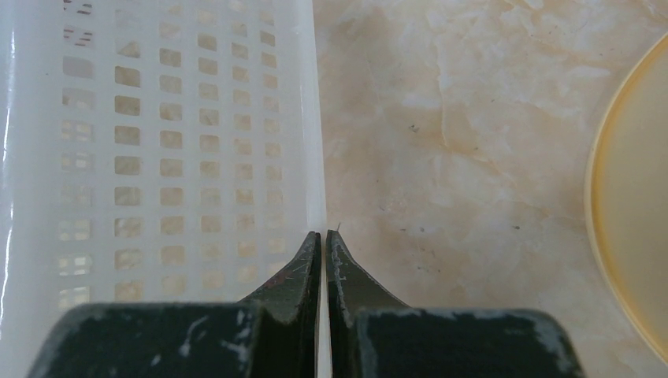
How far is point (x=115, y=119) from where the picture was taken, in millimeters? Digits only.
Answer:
158
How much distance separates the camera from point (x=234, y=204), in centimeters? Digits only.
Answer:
17.6
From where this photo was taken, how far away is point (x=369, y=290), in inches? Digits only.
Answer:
3.3
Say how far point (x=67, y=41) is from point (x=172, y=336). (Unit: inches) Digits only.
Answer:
6.9
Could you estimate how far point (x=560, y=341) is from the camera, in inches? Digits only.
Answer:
1.4
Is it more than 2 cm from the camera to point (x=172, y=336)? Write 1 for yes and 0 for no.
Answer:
1
